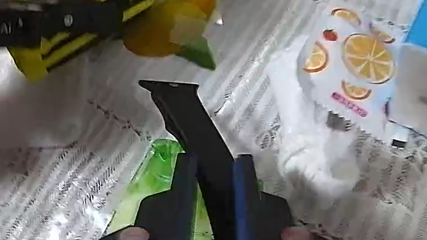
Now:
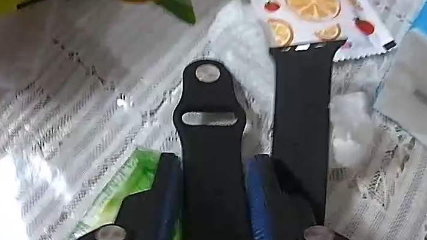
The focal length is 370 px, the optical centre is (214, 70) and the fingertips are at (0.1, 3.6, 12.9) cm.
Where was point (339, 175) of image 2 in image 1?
[363, 186]
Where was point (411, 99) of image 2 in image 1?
[419, 105]
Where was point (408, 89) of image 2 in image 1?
[413, 97]
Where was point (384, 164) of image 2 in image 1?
[405, 169]
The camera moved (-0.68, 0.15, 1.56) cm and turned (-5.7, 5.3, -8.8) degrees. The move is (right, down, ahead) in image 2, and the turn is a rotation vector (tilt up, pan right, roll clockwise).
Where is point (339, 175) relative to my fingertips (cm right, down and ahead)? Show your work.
In image 1: (363, 186)
Lens distortion: too large to triangulate
Depth by eye ≈ 13.5 cm
Right of the camera ≈ 4.9 cm
Down from the camera ≈ 4.1 cm
From the fingertips = (right, down, depth) - fingertips = (4.9, 4.1, 13.5) - (0.1, 3.6, 12.9) = (4.8, 0.5, 0.6) cm
Between the fingers? maybe
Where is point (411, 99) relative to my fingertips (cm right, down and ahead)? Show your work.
In image 1: (419, 105)
Lens distortion: large, but it mostly cancels out here
With the camera's turn undone = (419, 105) rotated by (5.7, -5.3, 8.8) degrees = (371, 94)
Disparity in x = 371 - 411 = -40 px
Pixels from centre = 371 - 214 = 157 px
Depth = (focal length · move right - pixels from centre · move ahead) / disparity = (370 · (-0.68) - 157 · 1.56) / (-40) = (-251.6 - 244.92) / (-40) = -496.52 / (-40) = 12.4 cm
Right of the camera ≈ 7.4 cm
Down from the camera ≈ 1.1 cm
From the fingertips = (right, down, depth) - fingertips = (7.4, 1.1, 12.4) - (0.1, 3.6, 12.9) = (7.3, -2.5, -0.5) cm
Between the fingers? no
